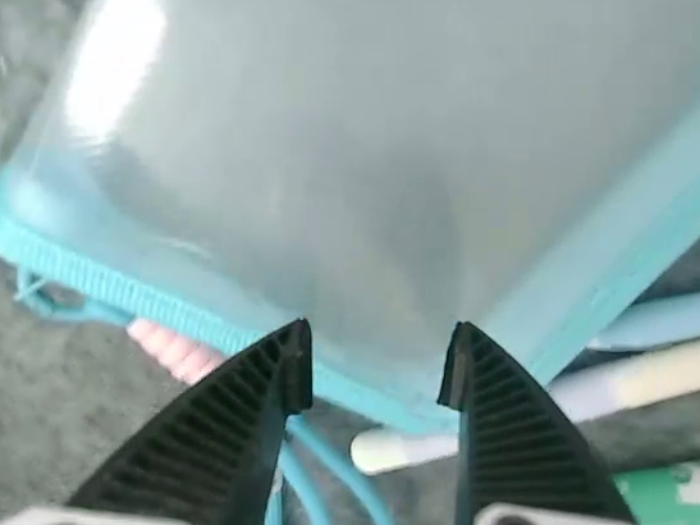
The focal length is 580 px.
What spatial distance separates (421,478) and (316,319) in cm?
6.3

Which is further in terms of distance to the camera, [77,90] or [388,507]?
[388,507]

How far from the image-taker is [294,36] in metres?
0.125

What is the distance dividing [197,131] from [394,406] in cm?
8.8

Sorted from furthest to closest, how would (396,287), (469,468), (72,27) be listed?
(396,287) → (72,27) → (469,468)

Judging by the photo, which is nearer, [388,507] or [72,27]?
[72,27]

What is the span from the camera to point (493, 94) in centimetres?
12.9

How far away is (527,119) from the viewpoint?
0.131 metres

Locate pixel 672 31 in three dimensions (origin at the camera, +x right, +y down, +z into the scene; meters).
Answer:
(0.070, -0.050, 0.124)

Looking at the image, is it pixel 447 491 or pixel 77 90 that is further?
pixel 447 491

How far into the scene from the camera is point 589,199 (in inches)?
5.48

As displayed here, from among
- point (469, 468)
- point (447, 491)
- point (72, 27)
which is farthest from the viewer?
point (447, 491)

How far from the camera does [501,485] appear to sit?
85mm

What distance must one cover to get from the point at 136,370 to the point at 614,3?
0.150m

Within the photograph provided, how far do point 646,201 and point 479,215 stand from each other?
4.0cm

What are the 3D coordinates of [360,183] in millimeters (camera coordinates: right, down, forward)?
(2, -19, 138)

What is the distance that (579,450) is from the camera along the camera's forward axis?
9.3 cm

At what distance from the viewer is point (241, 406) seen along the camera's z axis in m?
0.101

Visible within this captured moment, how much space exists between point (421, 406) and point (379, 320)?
0.028 metres

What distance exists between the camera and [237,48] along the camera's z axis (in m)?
0.126

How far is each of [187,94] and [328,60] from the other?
33 mm

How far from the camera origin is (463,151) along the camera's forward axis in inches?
5.30

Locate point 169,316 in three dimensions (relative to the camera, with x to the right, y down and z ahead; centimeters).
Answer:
(-4.5, 1.3, 14.4)
